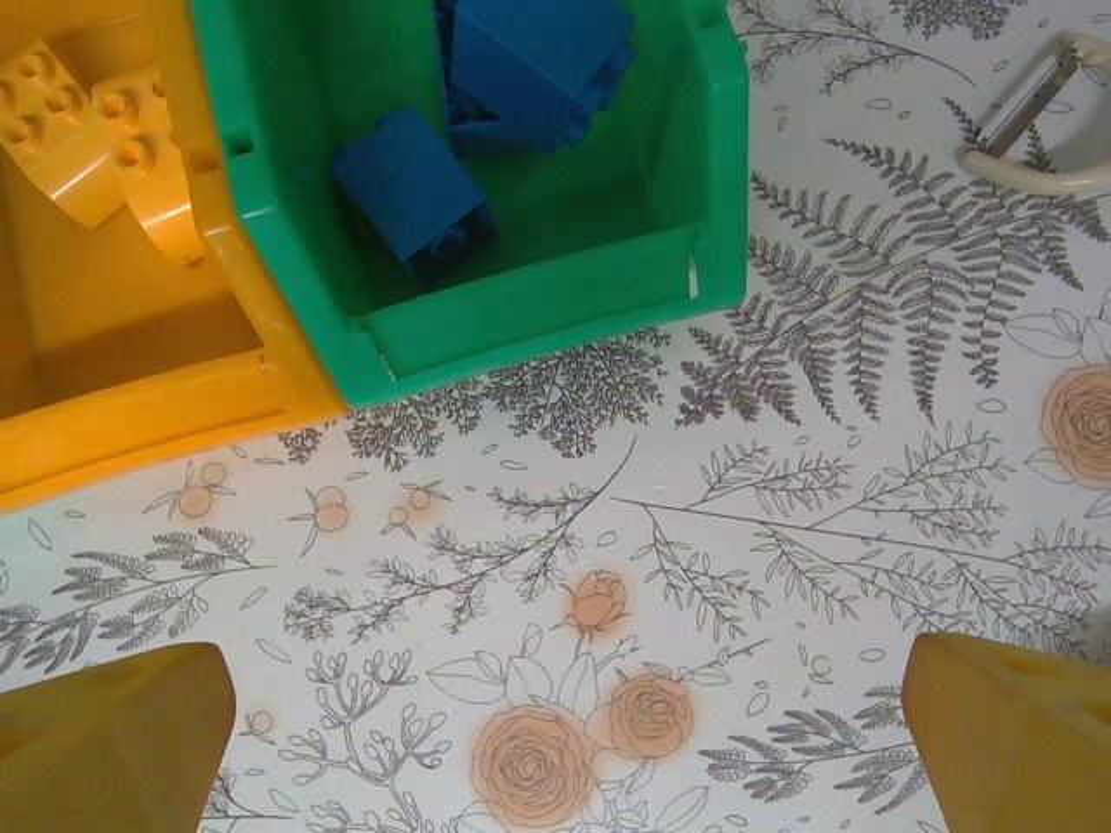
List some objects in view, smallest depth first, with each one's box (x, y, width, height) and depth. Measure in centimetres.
blue toy block: [450, 0, 185, 153]; 18.3 cm
yellow toy block: [92, 66, 115, 200]; 19.3 cm
blue toy block: [332, 108, 164, 175]; 19.8 cm
blue toy block: [432, 0, 113, 158]; 21.1 cm
yellow toy block: [0, 40, 125, 189]; 21.9 cm
white vegetable peeler: [960, 35, 151, 161]; 22.2 cm
green plastic bin: [193, 0, 555, 406]; 22.8 cm
yellow plastic bin: [0, 0, 345, 510]; 23.0 cm

